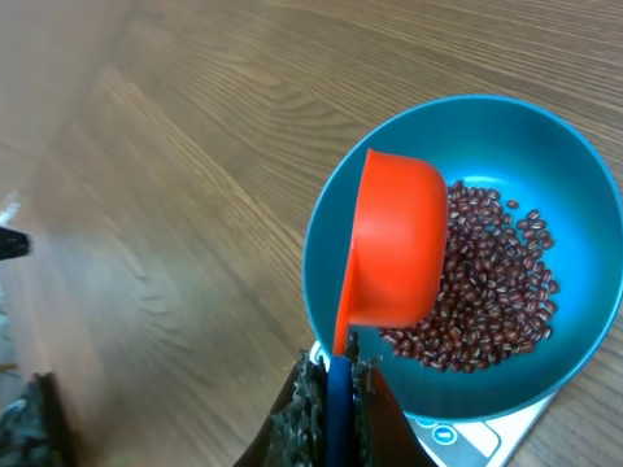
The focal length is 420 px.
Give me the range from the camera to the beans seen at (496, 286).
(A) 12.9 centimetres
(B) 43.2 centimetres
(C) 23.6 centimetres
(C)
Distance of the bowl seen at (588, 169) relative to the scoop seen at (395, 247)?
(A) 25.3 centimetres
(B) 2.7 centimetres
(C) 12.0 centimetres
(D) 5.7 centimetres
(C)
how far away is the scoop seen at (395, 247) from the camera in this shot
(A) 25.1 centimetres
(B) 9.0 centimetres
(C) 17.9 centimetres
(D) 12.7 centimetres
(D)
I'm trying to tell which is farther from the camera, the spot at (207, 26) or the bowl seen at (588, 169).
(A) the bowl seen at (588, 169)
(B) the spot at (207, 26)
(B)
